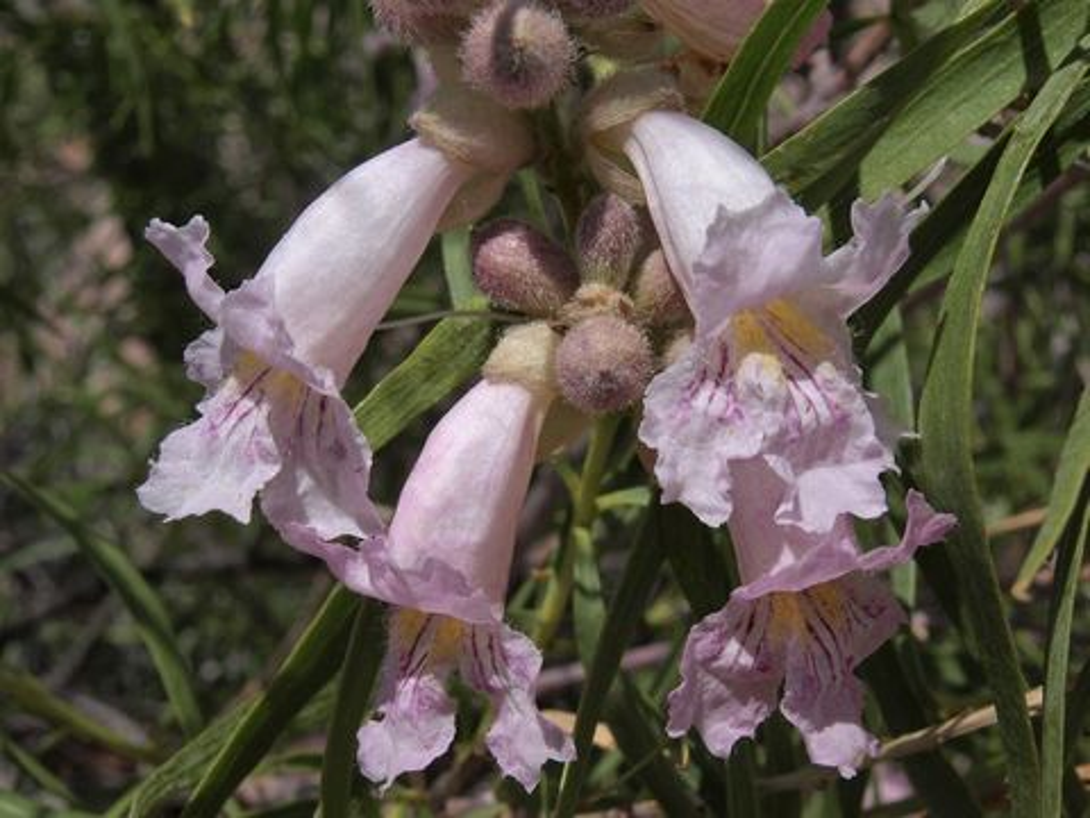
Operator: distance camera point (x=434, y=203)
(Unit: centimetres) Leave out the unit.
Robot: 21.2
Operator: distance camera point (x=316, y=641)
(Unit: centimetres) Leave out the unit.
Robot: 22.4
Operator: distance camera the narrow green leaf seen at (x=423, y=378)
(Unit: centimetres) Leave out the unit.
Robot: 22.4
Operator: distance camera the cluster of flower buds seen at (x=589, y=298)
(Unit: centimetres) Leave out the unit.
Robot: 20.8
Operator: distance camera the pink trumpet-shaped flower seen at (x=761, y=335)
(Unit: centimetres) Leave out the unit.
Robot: 19.9
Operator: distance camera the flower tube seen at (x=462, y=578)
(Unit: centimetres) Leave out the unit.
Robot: 19.8
